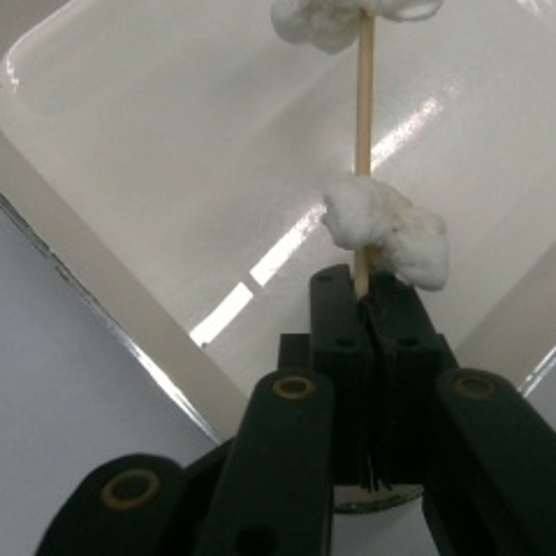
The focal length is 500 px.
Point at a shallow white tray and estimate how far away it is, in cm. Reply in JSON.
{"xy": [149, 126], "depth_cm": 12.3}
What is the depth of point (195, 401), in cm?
10.9
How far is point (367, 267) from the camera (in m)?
0.095
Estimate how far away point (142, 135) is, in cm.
12.3
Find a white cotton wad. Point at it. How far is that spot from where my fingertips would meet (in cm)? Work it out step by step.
Where the fingertips would meet: pixel (346, 311), depth ≈ 11.4 cm
White cotton wad: pixel (374, 218), depth ≈ 8.9 cm
Ahead = object depth − fingertip depth = 8.9 − 11.4 = -2.5 cm
Right of the fingertips ≈ 0.3 cm
Down from the fingertips ≈ -1.8 cm
Total distance = √(ahead² + right² + down²) = √((-2.5)² + 0.3² + (-1.8)²) = 3.1 cm
